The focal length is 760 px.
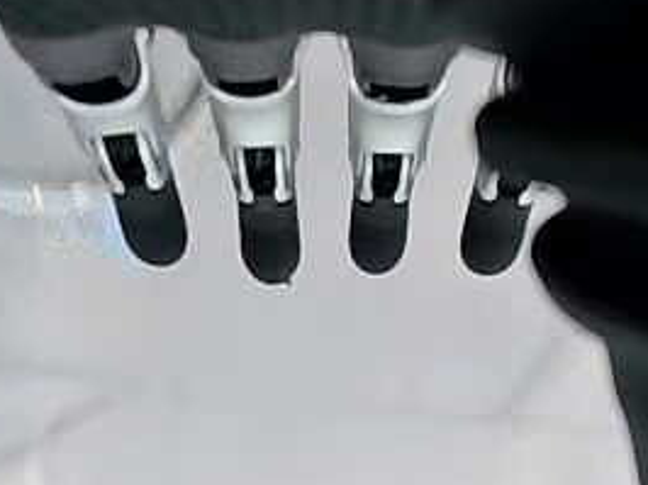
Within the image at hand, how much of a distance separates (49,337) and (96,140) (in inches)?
17.62

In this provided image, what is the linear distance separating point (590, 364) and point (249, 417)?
1.230ft

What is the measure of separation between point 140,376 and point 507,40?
571 millimetres

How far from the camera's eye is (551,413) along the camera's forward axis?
0.778 m

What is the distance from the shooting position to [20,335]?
569mm

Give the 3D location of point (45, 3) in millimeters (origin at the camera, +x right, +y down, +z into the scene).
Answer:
(-31, -25, 96)

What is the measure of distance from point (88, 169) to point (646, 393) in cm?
53.7

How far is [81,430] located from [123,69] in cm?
51.5

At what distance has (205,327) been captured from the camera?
0.619 m

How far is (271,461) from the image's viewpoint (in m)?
0.664

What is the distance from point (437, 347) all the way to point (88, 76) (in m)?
0.599

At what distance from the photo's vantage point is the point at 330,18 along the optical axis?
8.5 cm

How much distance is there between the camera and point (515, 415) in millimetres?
760

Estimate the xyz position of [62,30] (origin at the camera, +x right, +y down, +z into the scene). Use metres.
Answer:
(-0.030, -0.024, 0.100)

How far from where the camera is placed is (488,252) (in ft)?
0.602

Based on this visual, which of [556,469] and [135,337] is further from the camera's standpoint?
[556,469]

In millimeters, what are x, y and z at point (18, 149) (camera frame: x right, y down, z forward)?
(-202, -57, 550)

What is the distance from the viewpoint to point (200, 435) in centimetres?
63.4

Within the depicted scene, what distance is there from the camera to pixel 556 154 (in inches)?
2.85
